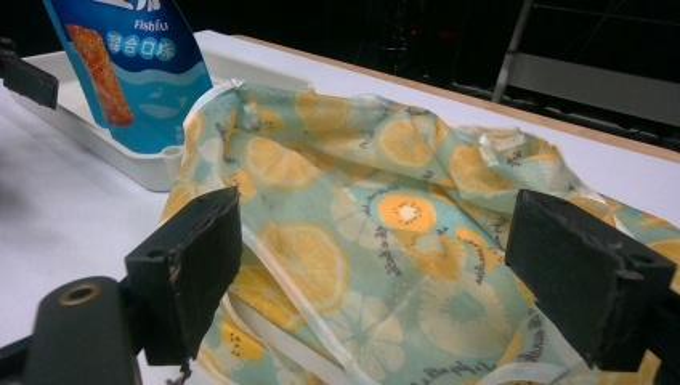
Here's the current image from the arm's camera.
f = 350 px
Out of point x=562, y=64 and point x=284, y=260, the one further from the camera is point x=562, y=64.
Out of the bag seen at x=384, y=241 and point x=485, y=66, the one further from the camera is point x=485, y=66.
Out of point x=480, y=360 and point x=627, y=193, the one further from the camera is point x=627, y=193.
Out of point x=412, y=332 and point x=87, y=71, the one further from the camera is point x=87, y=71.
